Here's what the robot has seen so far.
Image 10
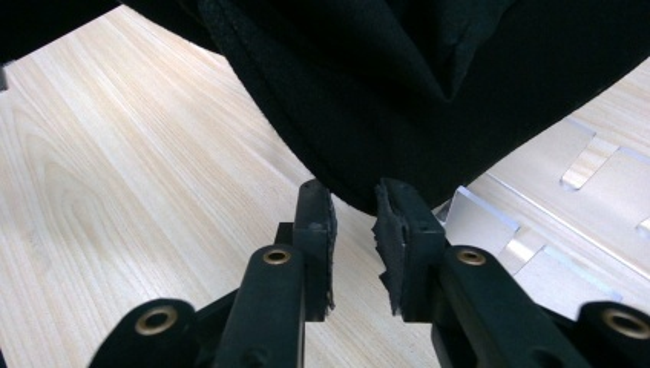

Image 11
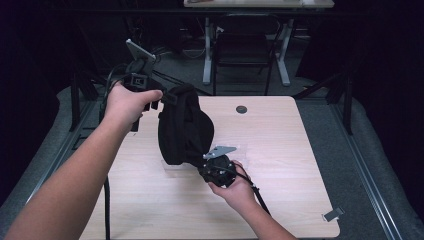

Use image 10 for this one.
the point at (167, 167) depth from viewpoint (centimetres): 25.1
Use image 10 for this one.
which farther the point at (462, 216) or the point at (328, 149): point at (462, 216)
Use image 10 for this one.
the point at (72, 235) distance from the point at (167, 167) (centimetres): 7.7
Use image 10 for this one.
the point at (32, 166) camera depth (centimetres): 26.3
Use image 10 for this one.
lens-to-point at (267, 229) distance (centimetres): 21.9
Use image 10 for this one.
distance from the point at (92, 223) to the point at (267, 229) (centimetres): 12.7
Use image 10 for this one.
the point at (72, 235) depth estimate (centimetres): 22.9
